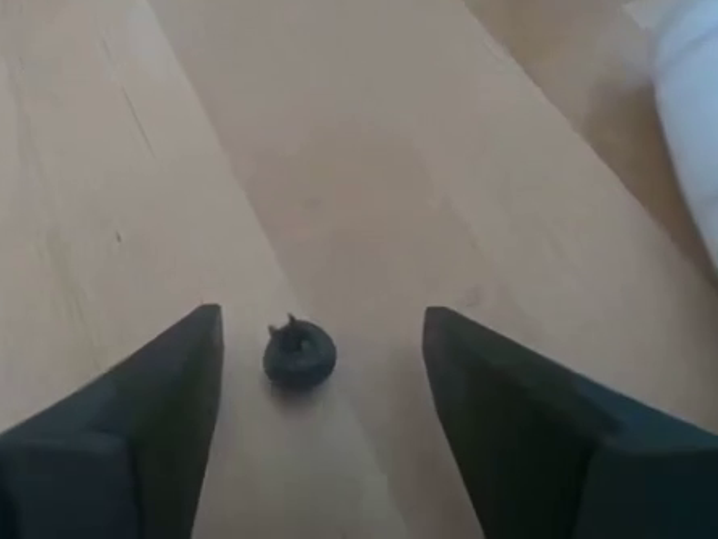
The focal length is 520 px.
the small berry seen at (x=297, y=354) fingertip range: 0.4 in
